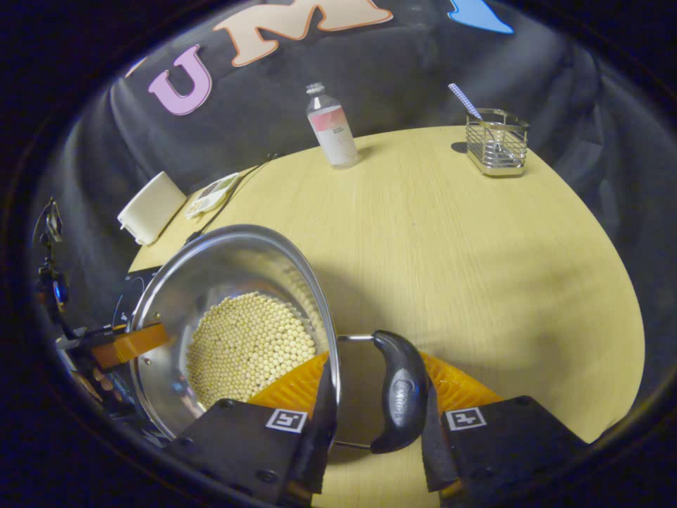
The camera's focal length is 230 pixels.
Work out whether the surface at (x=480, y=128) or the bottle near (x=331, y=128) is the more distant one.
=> The bottle near (x=331, y=128)
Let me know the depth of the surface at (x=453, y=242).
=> Approximately 227 mm
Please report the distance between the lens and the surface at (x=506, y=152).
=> Approximately 234 mm
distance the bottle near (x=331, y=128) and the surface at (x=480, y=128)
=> Approximately 245 mm
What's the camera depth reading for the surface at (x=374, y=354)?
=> Approximately 171 mm
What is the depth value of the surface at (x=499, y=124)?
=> Approximately 191 mm
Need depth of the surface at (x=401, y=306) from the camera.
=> Approximately 203 mm
